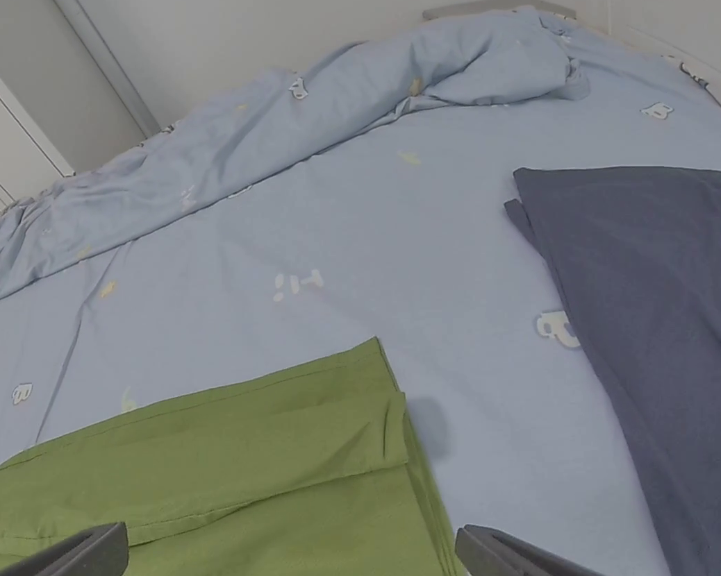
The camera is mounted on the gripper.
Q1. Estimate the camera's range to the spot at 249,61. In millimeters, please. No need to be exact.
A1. 1270

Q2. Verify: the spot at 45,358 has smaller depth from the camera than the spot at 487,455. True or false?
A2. false

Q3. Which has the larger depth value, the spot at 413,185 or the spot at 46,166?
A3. spot at 46,166

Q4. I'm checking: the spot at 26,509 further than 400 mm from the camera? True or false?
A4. false

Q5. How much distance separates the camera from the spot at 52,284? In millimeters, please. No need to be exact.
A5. 509

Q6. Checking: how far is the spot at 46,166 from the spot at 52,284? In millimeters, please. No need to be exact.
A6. 750

